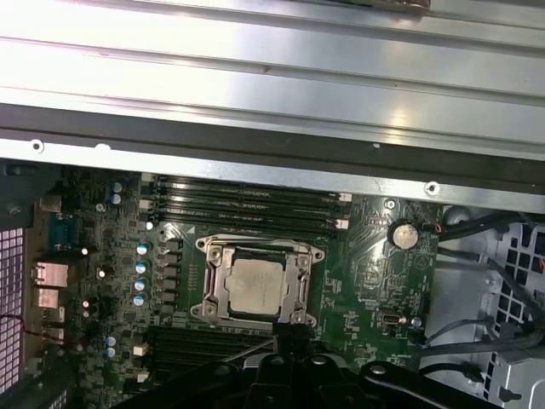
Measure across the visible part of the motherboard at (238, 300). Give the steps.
Actual size ~ 29.0 cm
Endpoints: (77, 287), (425, 317)
Size in the image = sqrt((425 - 77)**2 + (317 - 287)**2) = 349 px
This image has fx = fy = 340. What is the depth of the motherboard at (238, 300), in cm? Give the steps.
Depth = focal length * actual size / size in the image = 340 * 29.0 / 349 = 28.3 cm
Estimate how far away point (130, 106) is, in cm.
28.5
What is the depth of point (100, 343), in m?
0.279
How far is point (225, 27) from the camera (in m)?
0.281
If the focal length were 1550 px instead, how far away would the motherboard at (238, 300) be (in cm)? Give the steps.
Depth = focal length * actual size / size in the image = 1550 * 29.0 / 349 = 128.8 cm
